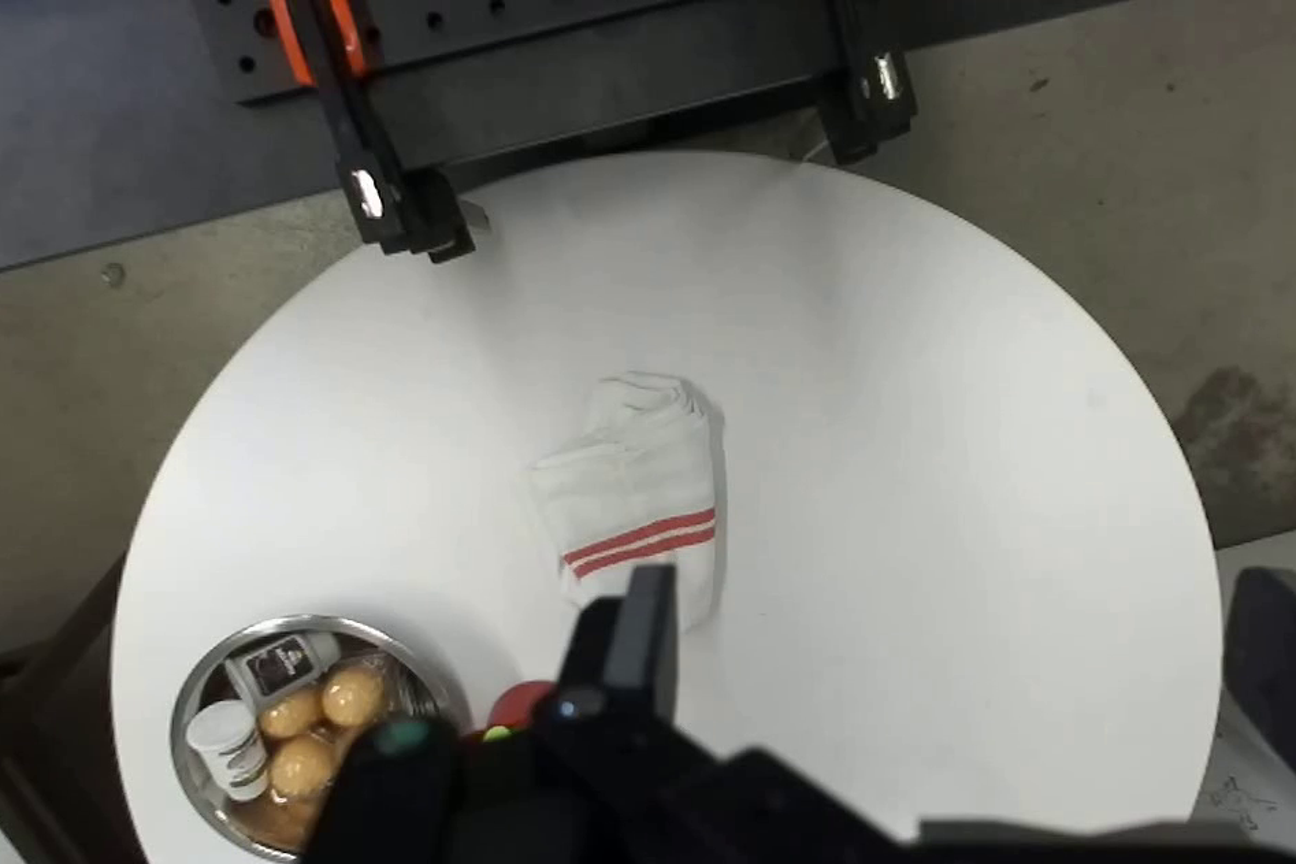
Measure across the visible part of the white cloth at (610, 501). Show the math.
Actual span ≈ 13.5 cm
Opposite edges: (534, 501), (715, 501)
Span in the image = 715 − 534 = 181 px
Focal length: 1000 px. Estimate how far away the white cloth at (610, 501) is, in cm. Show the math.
Depth = focal length × actual span / span in the image = 1000 × 13.5 / 181 = 74.6 cm
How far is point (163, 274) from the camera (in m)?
1.470
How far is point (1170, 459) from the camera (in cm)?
80.7
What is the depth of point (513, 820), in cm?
11.0
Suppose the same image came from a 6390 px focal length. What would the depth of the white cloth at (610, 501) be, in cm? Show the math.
Depth = focal length × actual span / span in the image = 6390 × 13.5 / 181 = 476.6 cm
